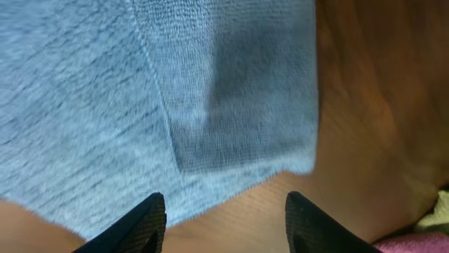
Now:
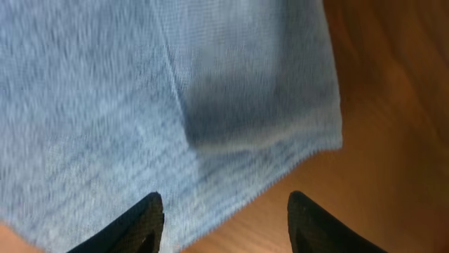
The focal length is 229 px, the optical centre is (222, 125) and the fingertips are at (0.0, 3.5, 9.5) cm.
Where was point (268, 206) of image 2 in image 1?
[245, 200]
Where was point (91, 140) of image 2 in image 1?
[94, 159]
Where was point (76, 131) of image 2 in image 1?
[81, 152]
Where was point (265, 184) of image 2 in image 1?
[243, 188]
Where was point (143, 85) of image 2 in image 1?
[138, 120]
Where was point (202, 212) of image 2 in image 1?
[188, 205]
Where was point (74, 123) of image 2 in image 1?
[78, 147]
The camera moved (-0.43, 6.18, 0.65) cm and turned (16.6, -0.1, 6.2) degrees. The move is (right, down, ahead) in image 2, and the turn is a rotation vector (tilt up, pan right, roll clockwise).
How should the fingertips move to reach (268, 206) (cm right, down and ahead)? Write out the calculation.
Match in image 1: (245, 200)
Lens distortion: small
Corrected for the turn = (245, 200) rotated by (-16.6, 0.1, -6.2) degrees = (262, 280)
Disparity in y = 280 - 206 = 74 px
Pixels from centre = 280 - 125 = 155 px
Depth = (focal length × move down - pixels from centre × move ahead) / disparity = (229 × 6.18 - 155 × 0.65) / 74 = (1415.22 - 100.75) / 74 = 1314.47 / 74 = 17.8 cm
Right of the camera = (x - centre x) × depth / focal length = (268 - 222) × 17.8 / 229 = 3.6 cm
Down from the camera = (y - centre y) × depth / focal length = (206 - 125) × 17.8 / 229 = 6.3 cm
From the fingertips = (right, down, depth) - fingertips = (3.6, 6.3, 17.8) - (0.0, 3.5, 9.5) = (3.6, 2.8, 8.3) cm
Between the fingers? no
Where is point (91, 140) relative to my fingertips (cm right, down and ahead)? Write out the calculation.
Match in image 1: (94, 159)
Lens distortion: small
Corrected for the turn = (94, 159) rotated by (-16.6, 0.1, -6.2) degrees = (90, 248)
Disparity in y = 248 - 140 = 108 px
Pixels from centre = 248 - 125 = 123 px
Depth = (focal length × move down - pixels from centre × move ahead) / disparity = (229 × 6.18 - 123 × 0.65) / 108 = (1415.22 - 79.95) / 108 = 1335.27 / 108 = 12.4 cm
Right of the camera = (x - centre x) × depth / focal length = (91 - 222) × 12.4 / 229 = -7.1 cm
Down from the camera = (y - centre y) × depth / focal length = (140 - 125) × 12.4 / 229 = 0.8 cm
From the fingertips = (right, down, depth) - fingertips = (-7.1, 0.8, 12.4) - (0.0, 3.5, 9.5) = (-7.1, -2.7, 2.9) cm
Between the fingers? no
